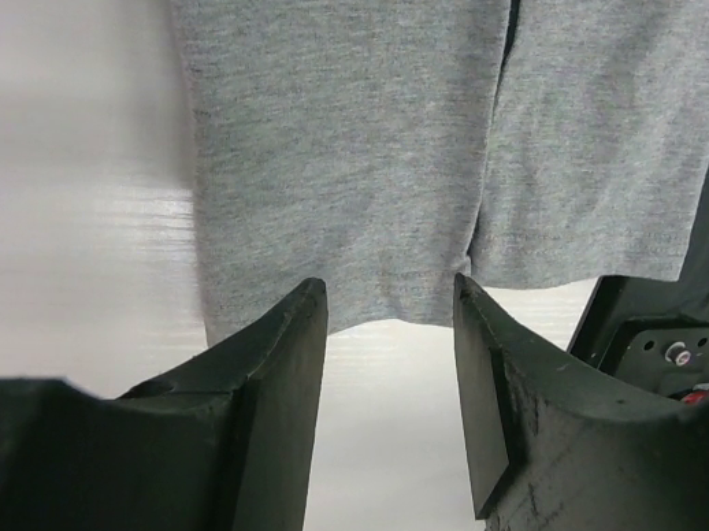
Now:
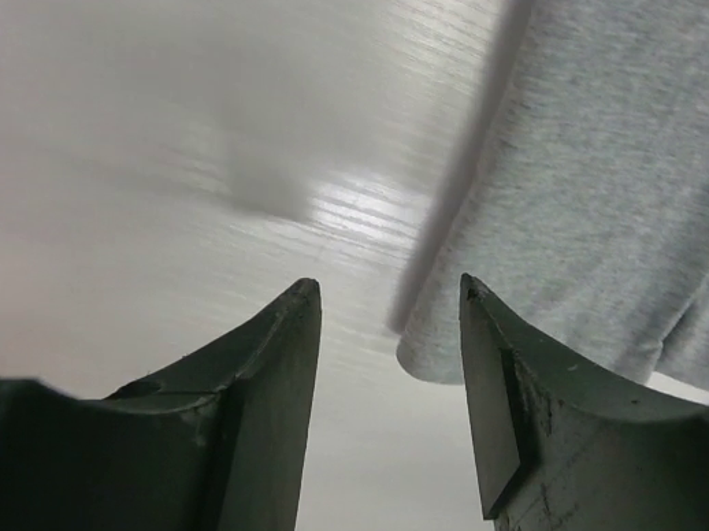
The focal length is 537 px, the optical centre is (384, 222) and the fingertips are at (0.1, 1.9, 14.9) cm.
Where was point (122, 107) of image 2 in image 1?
out of view
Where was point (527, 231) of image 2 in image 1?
[274, 189]
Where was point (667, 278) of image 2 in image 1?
[451, 194]
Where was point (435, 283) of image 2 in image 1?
[201, 264]
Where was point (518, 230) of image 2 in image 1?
[261, 190]
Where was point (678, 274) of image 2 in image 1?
[458, 187]
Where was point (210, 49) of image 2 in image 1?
out of view
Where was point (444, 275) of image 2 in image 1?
[203, 254]
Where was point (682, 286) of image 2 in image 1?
[466, 198]
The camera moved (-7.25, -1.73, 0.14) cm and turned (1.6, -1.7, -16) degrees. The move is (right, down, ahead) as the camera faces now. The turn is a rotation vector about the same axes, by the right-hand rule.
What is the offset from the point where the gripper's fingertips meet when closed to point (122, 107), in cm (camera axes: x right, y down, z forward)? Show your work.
In image 1: out of view, so can't triangulate
Depth by eye ≈ 14.0 cm
Right of the camera = (x − centre x) × depth / focal length = (122 − 384) × 14.0 / 537 = -6.8 cm
Down from the camera = (y − centre y) × depth / focal length = (107 − 222) × 14.0 / 537 = -3.0 cm
Offset = (right, down, depth) − fingertips = (-6.8, -3.0, 14.0) − (0.1, 1.9, 14.9) = (-6.9, -4.9, -0.9) cm
Would closing now pinch that exact spot? no
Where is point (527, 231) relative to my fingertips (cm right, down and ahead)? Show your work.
In image 1: (274, 189)
Lens distortion: small
Without the rotation = (274, 189) rotated by (-1.6, 1.7, 16) degrees = (302, 177)
Shift in x = 302 − 527 = -225 px
Pixels from centre = 302 − 384 = -82 px
Depth = (focal length × move right − pixels from centre × move ahead) / shift = (537 × (-7.25) − (-82) × 0.14) / (-225) = (-3893.25 − (-11.48)) / (-225) = -3881.77 / (-225) = 17.3 cm
Right of the camera = (x − centre x) × depth / focal length = (527 − 384) × 17.3 / 537 = 4.6 cm
Down from the camera = (y − centre y) × depth / focal length = (231 − 222) × 17.3 / 537 = 0.3 cm
Offset = (right, down, depth) − fingertips = (4.6, 0.3, 17.3) − (0.1, 1.9, 14.9) = (4.5, -1.6, 2.4) cm
Would closing now pinch that exact spot? no
